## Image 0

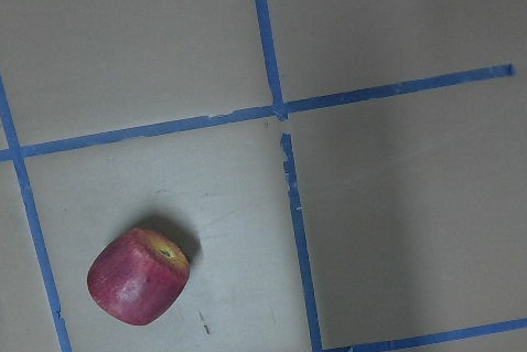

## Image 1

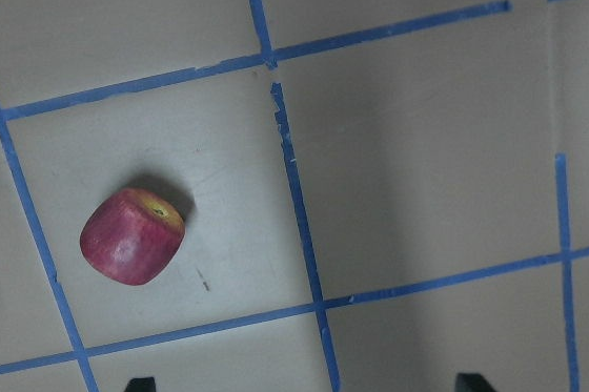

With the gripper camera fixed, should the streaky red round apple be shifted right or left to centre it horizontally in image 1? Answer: right
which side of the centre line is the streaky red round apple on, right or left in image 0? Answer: left
